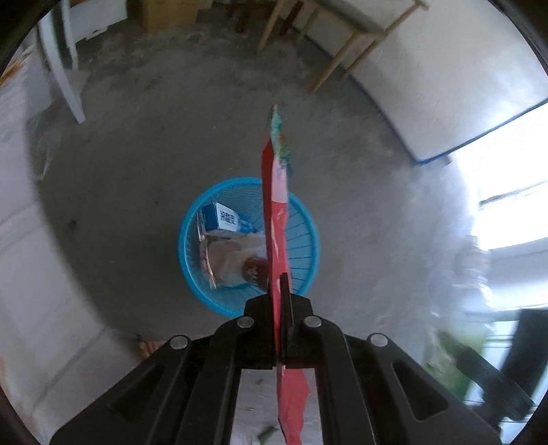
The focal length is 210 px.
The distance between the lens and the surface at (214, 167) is 0.556m.
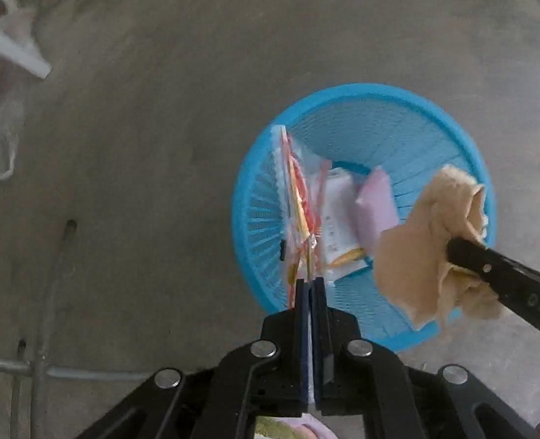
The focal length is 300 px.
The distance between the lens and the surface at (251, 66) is 0.463m.
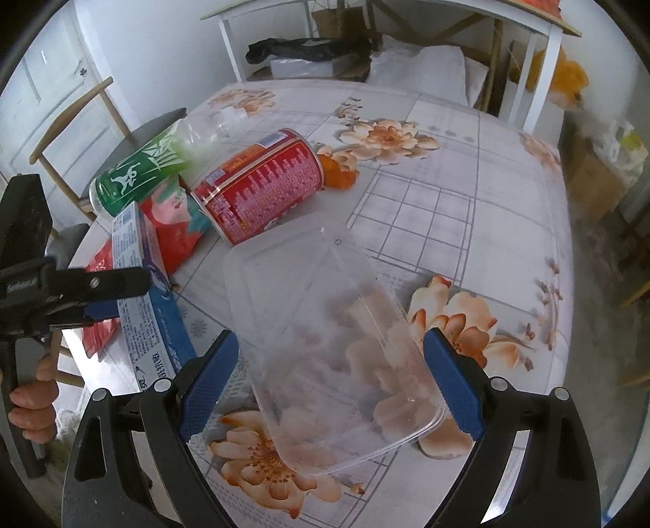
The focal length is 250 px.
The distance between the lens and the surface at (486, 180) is 0.209m.
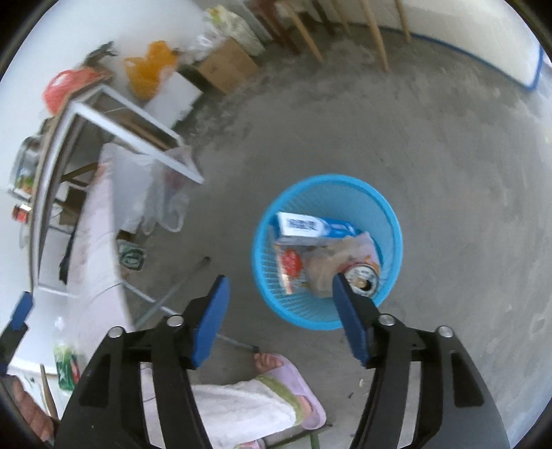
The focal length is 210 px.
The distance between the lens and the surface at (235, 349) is 0.521m.
